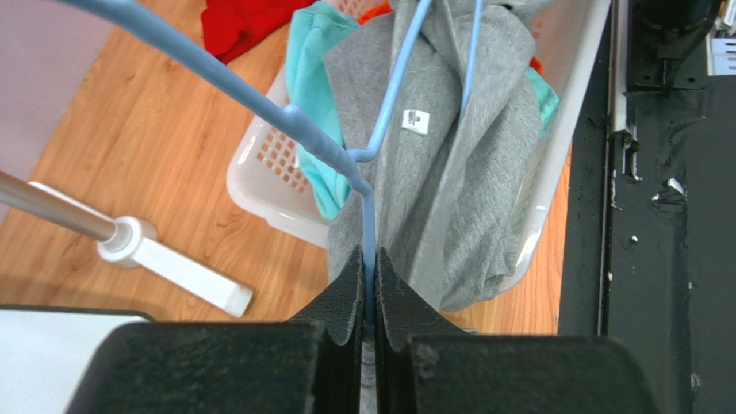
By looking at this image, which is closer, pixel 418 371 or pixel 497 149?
pixel 418 371

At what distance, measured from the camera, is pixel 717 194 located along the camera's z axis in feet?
1.12

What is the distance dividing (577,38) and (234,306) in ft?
1.34

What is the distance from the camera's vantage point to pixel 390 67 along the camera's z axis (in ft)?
0.80

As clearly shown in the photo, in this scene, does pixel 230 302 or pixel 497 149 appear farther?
pixel 230 302

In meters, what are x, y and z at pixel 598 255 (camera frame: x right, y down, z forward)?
(0.217, 0.043, 0.356)

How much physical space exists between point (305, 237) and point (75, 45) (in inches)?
21.77

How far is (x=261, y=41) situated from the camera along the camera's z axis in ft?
1.75

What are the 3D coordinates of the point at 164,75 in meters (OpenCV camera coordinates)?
(-0.310, -0.201, 0.548)

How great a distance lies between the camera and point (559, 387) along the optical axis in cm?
3.1

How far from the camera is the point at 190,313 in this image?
409 millimetres

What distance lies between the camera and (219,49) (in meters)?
0.52

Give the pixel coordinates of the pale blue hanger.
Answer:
[259,97]

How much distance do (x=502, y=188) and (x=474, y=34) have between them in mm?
103

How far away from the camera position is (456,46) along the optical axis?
237 millimetres

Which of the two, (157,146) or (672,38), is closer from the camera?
(672,38)

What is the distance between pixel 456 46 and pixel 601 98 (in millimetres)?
273

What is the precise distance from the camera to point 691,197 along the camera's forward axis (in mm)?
347
